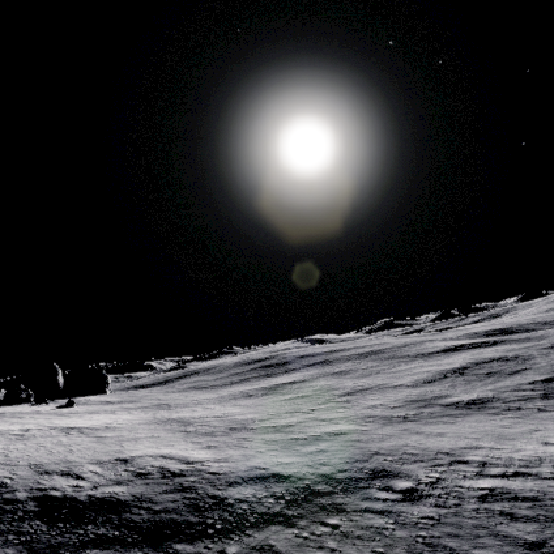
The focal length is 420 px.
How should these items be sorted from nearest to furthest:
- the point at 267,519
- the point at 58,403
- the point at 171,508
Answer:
the point at 267,519
the point at 171,508
the point at 58,403

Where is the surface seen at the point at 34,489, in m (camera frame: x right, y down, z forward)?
(-12.85, 11.53, 22.38)

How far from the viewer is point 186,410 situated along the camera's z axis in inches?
1989

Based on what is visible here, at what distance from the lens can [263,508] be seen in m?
18.3

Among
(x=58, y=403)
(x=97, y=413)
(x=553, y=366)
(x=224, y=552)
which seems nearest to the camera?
(x=224, y=552)

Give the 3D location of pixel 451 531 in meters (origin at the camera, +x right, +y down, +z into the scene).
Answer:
(6.27, 9.20, 13.84)

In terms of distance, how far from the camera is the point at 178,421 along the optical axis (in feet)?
136

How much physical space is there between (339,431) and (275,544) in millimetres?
14578

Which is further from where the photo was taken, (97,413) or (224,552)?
(97,413)

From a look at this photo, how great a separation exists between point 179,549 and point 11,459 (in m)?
17.3

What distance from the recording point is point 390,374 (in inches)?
2129

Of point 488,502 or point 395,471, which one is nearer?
point 488,502

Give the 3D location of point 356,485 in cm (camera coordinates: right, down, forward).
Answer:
(386, 1022, 1919)

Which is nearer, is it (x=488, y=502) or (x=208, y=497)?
(x=488, y=502)

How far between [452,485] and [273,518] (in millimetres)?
8020

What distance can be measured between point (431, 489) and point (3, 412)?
60.3 meters

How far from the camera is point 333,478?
20.5m

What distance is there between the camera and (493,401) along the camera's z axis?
30.6m

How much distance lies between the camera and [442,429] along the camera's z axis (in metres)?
25.6

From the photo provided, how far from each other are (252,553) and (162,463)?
13.0 m

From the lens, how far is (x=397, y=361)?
67.1 m

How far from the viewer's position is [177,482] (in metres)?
22.6

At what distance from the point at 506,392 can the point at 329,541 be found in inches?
988
